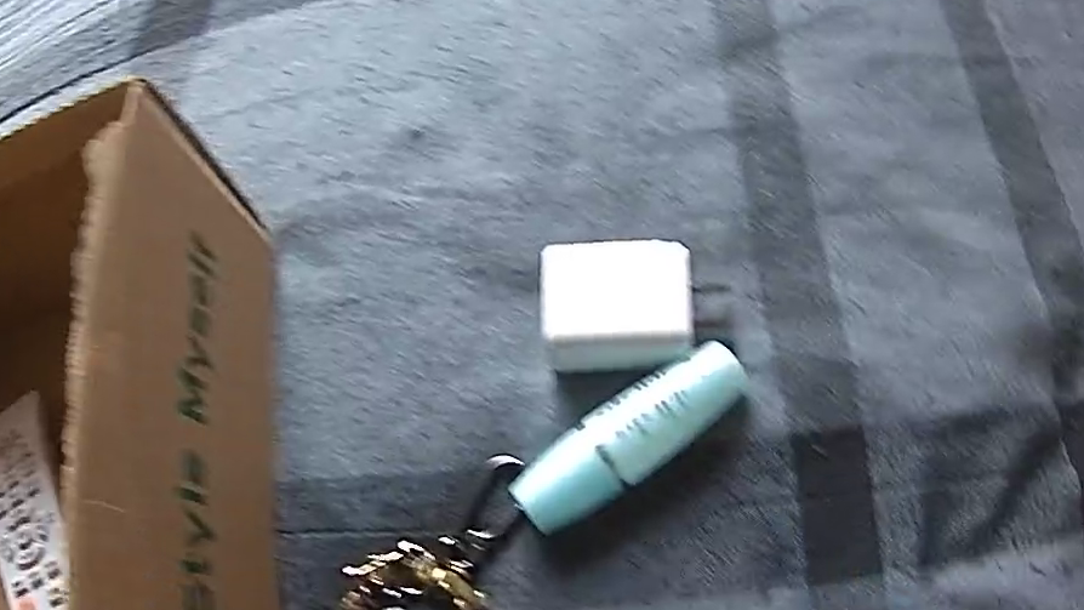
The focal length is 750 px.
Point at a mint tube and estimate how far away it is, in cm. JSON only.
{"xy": [634, 438], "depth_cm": 24.3}
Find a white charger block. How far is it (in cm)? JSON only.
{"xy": [616, 305], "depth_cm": 25.3}
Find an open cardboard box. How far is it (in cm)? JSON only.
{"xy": [167, 420], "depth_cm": 19.1}
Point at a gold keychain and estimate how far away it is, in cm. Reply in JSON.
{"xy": [416, 583], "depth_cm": 24.9}
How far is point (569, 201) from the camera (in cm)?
28.4
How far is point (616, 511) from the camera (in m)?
0.255
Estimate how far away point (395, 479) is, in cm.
25.8
